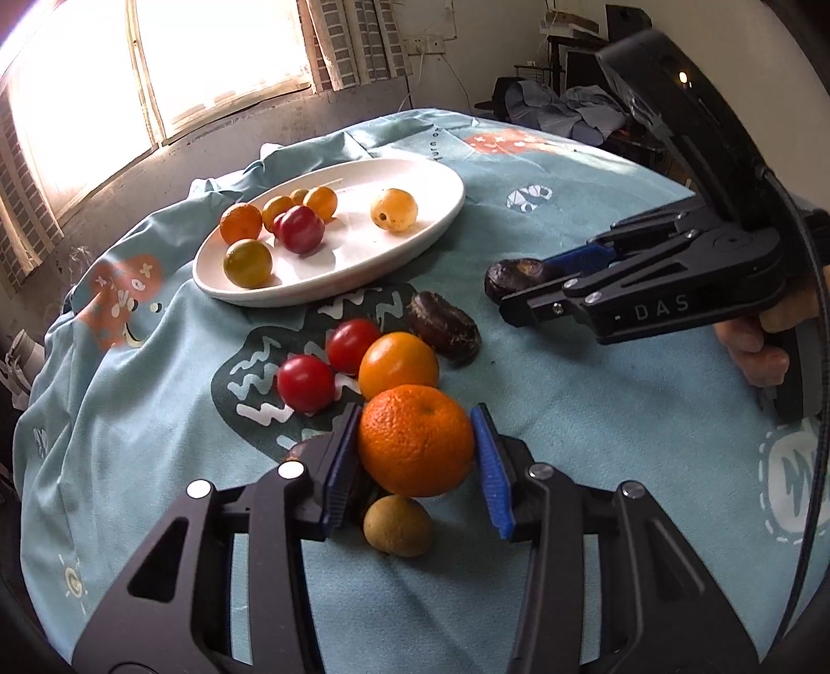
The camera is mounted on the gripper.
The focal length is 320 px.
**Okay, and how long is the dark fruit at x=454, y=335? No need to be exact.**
The true length of the dark fruit at x=454, y=335, not its pixel size, is 4 cm.

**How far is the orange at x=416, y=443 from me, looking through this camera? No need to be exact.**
The scene depth at the orange at x=416, y=443 is 10 cm.

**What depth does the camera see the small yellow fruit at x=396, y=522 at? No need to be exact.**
The small yellow fruit at x=396, y=522 is at a depth of 10 cm.

